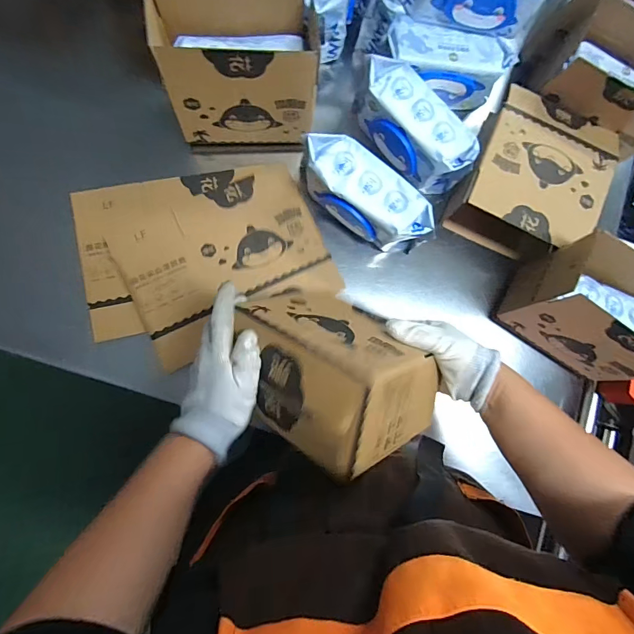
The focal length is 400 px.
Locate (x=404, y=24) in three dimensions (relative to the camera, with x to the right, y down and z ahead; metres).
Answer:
(0.123, -0.412, 0.537)

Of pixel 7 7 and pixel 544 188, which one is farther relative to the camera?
pixel 7 7

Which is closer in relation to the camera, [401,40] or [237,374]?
[237,374]

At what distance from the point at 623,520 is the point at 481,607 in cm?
22.6

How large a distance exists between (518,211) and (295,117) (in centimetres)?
33.5

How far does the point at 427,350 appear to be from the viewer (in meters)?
0.432

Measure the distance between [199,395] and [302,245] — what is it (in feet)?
0.924

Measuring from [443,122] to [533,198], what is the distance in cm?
16.3

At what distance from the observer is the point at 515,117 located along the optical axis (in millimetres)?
534

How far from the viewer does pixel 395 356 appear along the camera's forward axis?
0.396 metres

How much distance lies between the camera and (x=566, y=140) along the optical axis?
0.547 m

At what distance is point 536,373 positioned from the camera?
620 mm

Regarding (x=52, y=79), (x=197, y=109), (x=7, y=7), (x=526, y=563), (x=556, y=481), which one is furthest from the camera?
(x=52, y=79)

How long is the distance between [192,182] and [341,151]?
23.3 cm

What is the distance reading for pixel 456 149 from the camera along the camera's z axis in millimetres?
539

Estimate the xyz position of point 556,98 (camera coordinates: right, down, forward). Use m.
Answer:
(0.360, -0.329, 0.568)

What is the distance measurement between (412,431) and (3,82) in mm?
879

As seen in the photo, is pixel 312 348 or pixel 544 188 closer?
pixel 312 348

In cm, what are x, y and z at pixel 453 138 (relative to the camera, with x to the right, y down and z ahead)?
(19.0, -24.8, 53.6)

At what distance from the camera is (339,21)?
56.5 centimetres

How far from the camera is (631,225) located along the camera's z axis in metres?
0.765

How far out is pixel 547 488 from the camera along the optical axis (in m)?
0.377

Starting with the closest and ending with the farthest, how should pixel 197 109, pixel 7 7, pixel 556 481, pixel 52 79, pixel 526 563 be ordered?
pixel 526 563
pixel 556 481
pixel 197 109
pixel 7 7
pixel 52 79
